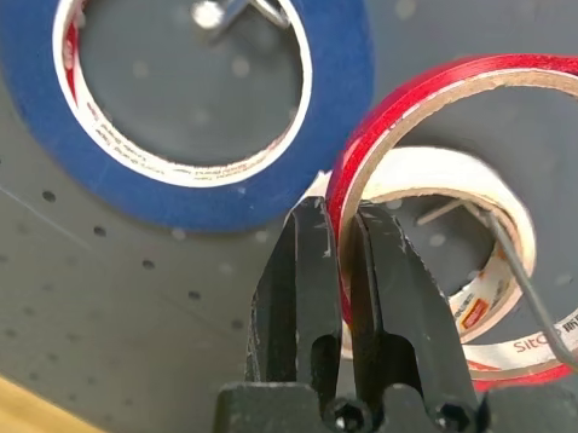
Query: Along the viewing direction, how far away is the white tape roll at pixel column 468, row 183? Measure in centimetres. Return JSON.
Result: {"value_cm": 16.1}
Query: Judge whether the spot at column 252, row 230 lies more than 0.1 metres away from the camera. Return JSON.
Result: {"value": true}
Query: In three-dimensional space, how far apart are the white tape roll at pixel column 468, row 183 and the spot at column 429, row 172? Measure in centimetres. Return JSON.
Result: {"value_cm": 1.4}
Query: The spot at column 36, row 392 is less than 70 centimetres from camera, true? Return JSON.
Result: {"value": true}
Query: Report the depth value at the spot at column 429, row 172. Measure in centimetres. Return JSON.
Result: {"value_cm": 16.0}
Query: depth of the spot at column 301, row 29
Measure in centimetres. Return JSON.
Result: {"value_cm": 14.0}
